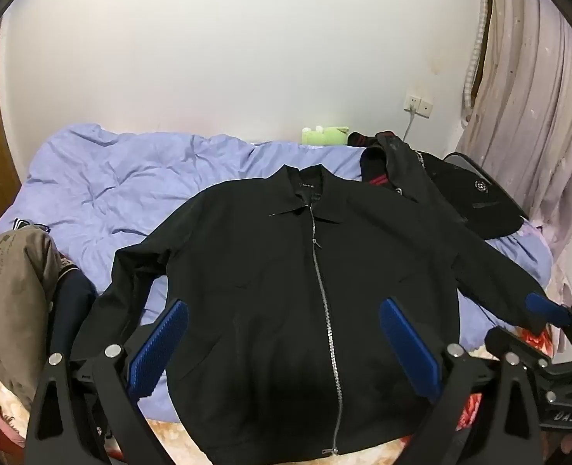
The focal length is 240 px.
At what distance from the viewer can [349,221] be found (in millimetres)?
551

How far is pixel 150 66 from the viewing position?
2.184 ft

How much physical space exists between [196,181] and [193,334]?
392mm

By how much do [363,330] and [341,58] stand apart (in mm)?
961

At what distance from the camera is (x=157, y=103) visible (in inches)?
31.20

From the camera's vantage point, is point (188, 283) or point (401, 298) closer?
point (188, 283)

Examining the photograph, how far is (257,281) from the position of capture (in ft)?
1.260

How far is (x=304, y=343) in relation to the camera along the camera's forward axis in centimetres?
31.4

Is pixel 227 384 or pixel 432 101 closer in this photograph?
pixel 227 384

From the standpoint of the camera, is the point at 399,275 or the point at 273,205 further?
the point at 273,205

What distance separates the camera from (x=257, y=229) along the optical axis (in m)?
0.476

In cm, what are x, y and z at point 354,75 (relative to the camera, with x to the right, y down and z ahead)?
(28.5, -65.7, 81.6)

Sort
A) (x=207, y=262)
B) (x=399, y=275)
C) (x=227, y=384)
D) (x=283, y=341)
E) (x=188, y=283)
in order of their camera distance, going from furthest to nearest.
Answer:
(x=399, y=275), (x=207, y=262), (x=188, y=283), (x=283, y=341), (x=227, y=384)

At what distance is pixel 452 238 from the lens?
19.63 inches

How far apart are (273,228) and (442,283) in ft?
1.236

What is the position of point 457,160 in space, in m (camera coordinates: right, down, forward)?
(0.890, -0.378, 0.965)

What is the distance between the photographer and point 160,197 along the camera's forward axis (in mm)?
502

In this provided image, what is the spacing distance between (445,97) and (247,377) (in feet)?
4.467

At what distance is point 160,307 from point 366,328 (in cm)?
34.2

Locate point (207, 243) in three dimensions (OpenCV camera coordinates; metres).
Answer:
(-0.141, 0.019, 0.412)

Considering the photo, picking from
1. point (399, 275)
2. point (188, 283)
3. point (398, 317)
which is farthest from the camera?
point (399, 275)

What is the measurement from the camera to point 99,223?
455 mm

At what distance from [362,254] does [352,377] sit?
0.852 ft
